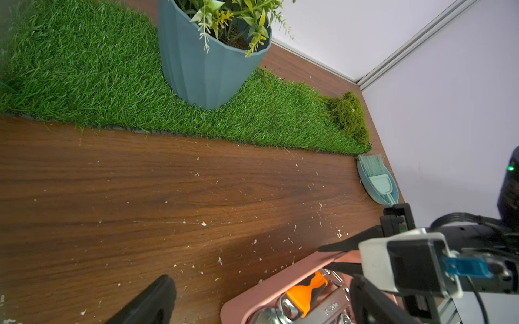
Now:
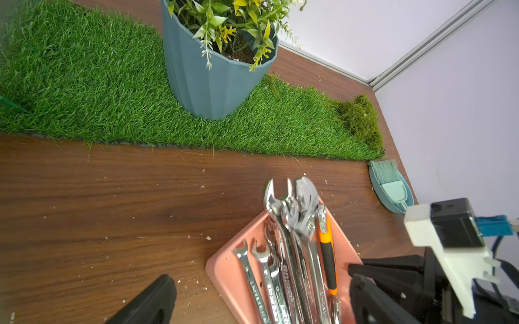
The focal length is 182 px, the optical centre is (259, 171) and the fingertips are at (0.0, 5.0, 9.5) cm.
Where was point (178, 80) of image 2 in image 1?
[172, 67]
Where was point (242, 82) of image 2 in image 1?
[236, 70]
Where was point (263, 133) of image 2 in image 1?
[256, 124]
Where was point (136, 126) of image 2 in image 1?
[130, 112]
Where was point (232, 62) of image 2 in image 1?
[228, 48]
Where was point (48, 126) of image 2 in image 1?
[38, 107]
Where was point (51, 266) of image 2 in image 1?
[43, 249]
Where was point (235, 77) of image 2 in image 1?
[230, 64]
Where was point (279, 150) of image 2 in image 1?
[272, 141]
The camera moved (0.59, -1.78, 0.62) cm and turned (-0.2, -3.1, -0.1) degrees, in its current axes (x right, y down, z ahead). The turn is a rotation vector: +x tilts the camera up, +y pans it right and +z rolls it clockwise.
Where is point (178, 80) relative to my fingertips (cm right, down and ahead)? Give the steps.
Match in image 1: (172, 67)
Lens distortion: small
Without the rotation = (172, 67) rotated by (0.2, 3.1, 0.1) degrees = (184, 69)
Shift in y = 69 - 80 = -11 px
Pixels from centre = 69 - 171 = -102 px
Depth = (focal length * move down - pixels from centre * move ahead) / shift = (182 * (-1.78) - (-102) * 0.62) / (-11) = (-323.96 - (-63.24)) / (-11) = -260.72 / (-11) = 23.7 cm
Right of the camera: about -10.7 cm
Down from the camera: about -11.1 cm
From the fingertips = (right, down, depth) - fingertips = (-10.7, -11.1, 23.7) - (0.0, 5.0, 9.5) = (-10.7, -16.1, 14.2) cm
If I closed now, would that point be between the fingertips? no
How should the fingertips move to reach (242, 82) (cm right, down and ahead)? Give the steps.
Match in image 1: (236, 70)
Lens distortion: small
Without the rotation = (236, 70) rotated by (0.2, 3.1, 0.1) degrees = (246, 70)
Shift in y = 70 - 82 = -12 px
Pixels from centre = 70 - 171 = -101 px
Depth = (focal length * move down - pixels from centre * move ahead) / shift = (182 * (-1.78) - (-101) * 0.62) / (-12) = (-323.96 - (-62.62)) / (-12) = -261.34 / (-12) = 21.8 cm
Right of the camera: about -2.1 cm
Down from the camera: about -10.0 cm
From the fingertips = (right, down, depth) - fingertips = (-2.1, -10.0, 21.8) - (0.0, 5.0, 9.5) = (-2.1, -15.0, 12.3) cm
If I closed now, would that point be between the fingertips? no
